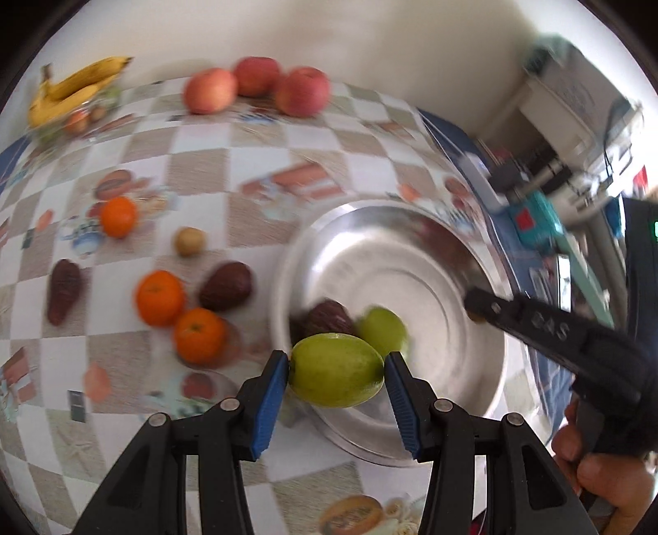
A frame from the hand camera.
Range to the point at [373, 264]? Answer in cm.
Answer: ~24.1 centimetres
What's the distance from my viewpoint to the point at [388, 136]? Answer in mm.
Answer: ~351 millimetres
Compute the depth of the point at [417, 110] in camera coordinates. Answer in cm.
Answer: ~41.6 centimetres
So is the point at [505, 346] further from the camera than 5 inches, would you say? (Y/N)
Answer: Y
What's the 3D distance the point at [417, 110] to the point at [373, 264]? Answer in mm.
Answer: ~419 millimetres
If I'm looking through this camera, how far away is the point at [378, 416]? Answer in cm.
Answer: ~18.7 centimetres
